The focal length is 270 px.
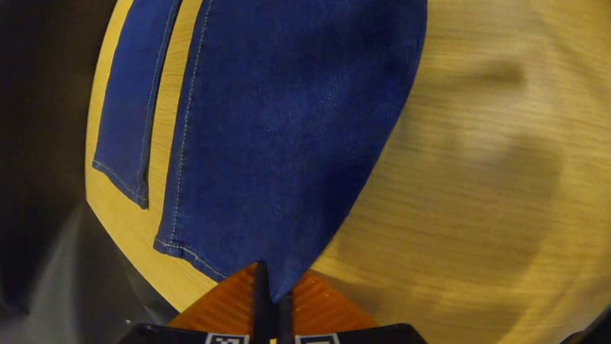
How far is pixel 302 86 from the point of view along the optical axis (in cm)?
13.6

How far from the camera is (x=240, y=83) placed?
0.527ft

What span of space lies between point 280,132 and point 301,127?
0.014m

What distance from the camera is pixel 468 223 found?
9.9 cm

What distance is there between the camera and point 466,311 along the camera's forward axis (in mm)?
97

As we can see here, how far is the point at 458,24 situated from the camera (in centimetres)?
8.9

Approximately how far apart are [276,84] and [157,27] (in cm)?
20.5

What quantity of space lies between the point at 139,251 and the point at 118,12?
1.580 ft

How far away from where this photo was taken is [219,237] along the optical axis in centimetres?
17.8

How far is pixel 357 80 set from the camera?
0.386 ft

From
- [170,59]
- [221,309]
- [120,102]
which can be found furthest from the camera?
[120,102]

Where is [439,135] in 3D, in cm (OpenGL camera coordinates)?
(5.8, 1.6, -10.3)

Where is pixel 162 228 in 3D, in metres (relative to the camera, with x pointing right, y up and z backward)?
(-0.127, -0.062, -0.212)

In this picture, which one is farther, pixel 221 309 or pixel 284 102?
pixel 284 102

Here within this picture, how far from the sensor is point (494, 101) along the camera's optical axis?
0.287 ft

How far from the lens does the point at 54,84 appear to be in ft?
0.996

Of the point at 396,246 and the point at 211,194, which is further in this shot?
the point at 211,194

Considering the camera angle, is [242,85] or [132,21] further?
[132,21]

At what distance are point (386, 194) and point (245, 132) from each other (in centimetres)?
9.4

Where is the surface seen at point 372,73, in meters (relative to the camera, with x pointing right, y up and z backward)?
(0.032, 0.051, -0.114)

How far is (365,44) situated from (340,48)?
0.047 ft

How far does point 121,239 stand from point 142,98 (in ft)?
0.776

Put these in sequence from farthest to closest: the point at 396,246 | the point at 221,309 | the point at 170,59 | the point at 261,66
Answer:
1. the point at 170,59
2. the point at 261,66
3. the point at 396,246
4. the point at 221,309
